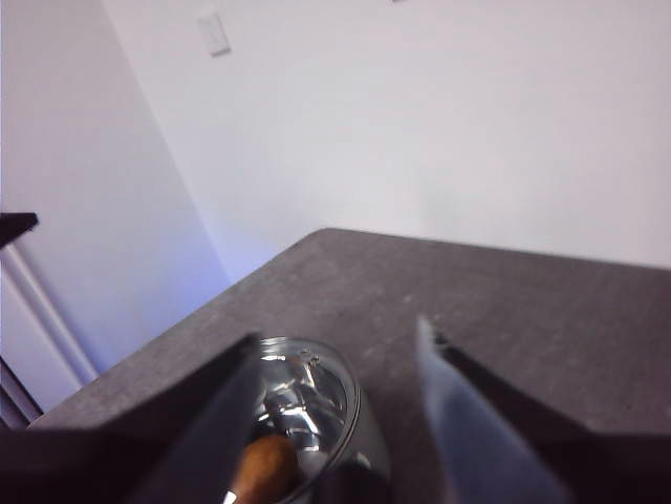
Prompt: Robot: what's my move to the brown potato at (263, 466) in my own frame, on all axes? In mm, please. A rough figure will do. Number only. Count left and down and forward as positive.
Response: [78, 295, 243]

